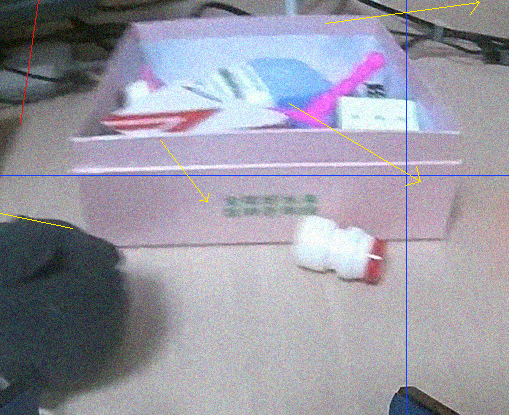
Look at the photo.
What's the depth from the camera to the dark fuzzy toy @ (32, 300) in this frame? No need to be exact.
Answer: ~19 centimeters.
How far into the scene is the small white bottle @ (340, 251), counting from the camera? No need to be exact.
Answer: ~27 centimeters.
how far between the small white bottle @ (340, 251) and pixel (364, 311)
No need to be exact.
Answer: ~3 centimeters.
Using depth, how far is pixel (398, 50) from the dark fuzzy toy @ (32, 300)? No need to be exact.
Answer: ~29 centimeters.
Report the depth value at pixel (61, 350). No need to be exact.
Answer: ~19 centimeters.
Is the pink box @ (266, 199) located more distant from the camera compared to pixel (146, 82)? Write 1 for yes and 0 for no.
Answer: 0
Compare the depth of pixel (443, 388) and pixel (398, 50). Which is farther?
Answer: Pixel (398, 50).
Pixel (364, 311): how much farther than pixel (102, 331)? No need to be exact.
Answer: ~6 centimeters.
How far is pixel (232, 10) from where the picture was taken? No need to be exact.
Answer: ~46 centimeters.
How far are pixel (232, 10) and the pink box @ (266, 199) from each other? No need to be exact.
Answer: ~25 centimeters.
